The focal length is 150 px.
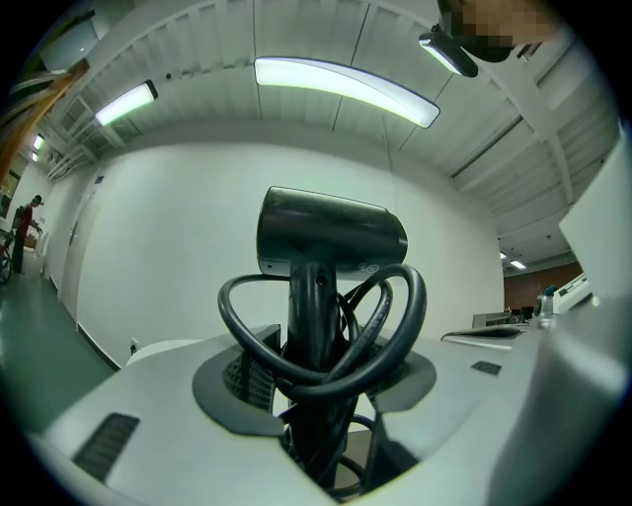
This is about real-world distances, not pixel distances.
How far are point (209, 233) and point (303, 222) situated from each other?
1052 mm

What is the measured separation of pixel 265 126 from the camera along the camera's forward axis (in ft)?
3.872

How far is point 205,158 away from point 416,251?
195.7 cm

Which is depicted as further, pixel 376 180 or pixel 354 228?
pixel 376 180

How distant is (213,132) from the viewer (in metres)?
1.086

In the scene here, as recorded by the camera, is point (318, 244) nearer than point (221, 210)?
Yes

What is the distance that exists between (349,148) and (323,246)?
1.545 m

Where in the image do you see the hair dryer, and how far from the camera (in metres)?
(331, 237), 0.106 metres

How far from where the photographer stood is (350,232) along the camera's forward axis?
10.8 centimetres

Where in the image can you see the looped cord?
(401, 321)

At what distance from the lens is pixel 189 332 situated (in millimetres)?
702

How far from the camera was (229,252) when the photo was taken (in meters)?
0.871

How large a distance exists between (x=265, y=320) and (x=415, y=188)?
1715 millimetres

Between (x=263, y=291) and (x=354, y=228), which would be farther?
(x=263, y=291)

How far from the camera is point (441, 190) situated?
4.448 ft

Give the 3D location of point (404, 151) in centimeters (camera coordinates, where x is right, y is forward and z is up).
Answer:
(103.2, 140.1, 119.3)

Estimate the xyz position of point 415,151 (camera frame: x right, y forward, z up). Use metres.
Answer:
(1.168, 1.370, 1.202)

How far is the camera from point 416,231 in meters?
1.124

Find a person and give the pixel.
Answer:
(30, 213)

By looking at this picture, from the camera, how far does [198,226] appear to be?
0.872 meters
